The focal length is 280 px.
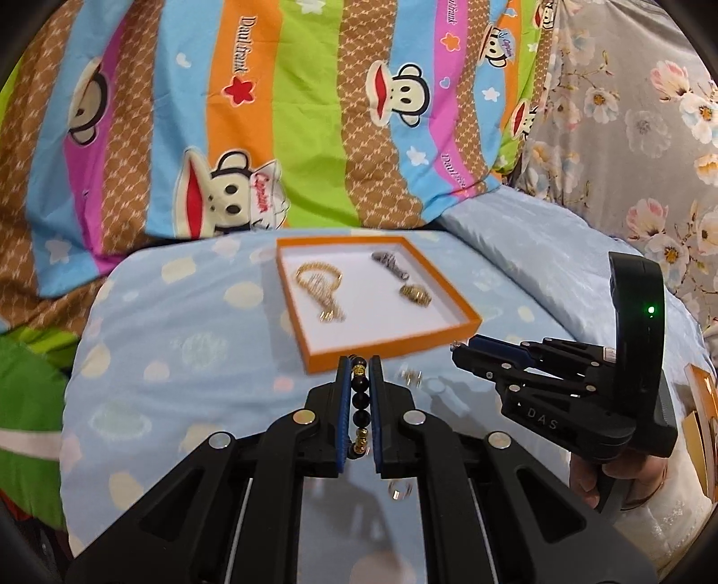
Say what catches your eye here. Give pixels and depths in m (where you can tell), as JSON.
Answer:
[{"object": "blue spotted bedding", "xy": [179, 341], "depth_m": 0.235}, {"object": "tray", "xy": [383, 351]}, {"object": "gold chain bracelet", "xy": [319, 287]}, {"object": "watch", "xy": [414, 294], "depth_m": 0.354}]

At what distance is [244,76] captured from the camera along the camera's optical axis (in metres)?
0.38

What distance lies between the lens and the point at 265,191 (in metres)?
0.47

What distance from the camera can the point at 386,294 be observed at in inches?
14.18

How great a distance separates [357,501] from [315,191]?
19.45 inches

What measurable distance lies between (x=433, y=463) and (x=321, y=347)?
22.6 cm

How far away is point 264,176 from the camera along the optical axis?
1.501ft

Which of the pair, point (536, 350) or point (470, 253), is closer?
point (536, 350)

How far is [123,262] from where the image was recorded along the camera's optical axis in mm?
308

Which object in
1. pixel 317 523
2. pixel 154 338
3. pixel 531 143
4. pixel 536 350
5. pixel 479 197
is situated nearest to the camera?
pixel 317 523

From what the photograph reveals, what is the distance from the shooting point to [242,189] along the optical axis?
0.43m

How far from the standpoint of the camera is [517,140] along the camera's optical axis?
0.86 metres

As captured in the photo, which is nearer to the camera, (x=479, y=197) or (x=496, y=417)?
(x=496, y=417)

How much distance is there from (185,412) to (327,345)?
15.4 centimetres

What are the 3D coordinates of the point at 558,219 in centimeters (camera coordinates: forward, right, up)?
(79.7, 73.0, 26.3)

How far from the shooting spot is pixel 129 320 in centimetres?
23.2

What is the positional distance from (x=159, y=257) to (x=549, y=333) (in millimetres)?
604

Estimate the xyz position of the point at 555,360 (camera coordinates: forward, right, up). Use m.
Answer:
(0.168, 0.151, -0.052)
